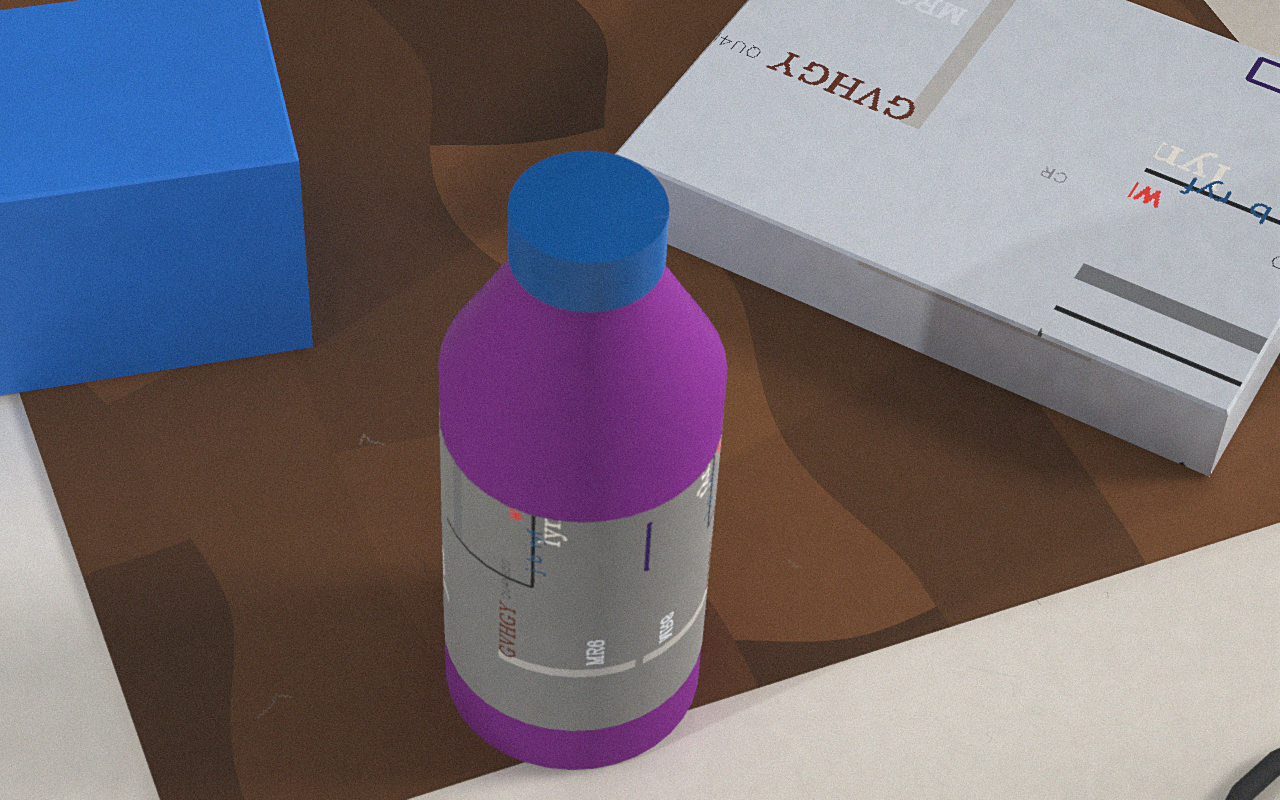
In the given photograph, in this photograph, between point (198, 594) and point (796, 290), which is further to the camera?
point (796, 290)

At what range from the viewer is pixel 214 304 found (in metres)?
0.65

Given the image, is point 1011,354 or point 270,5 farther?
point 270,5

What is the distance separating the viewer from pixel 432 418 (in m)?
0.66

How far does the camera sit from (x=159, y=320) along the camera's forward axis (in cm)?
64.8

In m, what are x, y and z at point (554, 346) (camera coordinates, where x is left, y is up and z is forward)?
(0.016, 0.010, 0.506)

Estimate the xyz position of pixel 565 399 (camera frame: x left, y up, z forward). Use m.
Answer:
(0.014, 0.000, 0.509)

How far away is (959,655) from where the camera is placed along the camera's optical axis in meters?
0.61

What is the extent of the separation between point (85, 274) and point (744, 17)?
0.20 meters

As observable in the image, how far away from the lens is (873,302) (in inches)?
26.43

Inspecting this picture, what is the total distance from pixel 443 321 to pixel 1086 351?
6.28 inches

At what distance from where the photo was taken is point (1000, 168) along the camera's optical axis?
2.255 feet

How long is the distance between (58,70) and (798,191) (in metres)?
0.18

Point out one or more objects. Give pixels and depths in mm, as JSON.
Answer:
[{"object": "bottle", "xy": [579, 474], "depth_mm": 514}]

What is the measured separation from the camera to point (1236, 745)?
1.972ft

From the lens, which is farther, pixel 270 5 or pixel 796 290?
pixel 270 5

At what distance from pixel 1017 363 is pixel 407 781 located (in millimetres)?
186

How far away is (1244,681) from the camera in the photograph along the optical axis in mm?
613
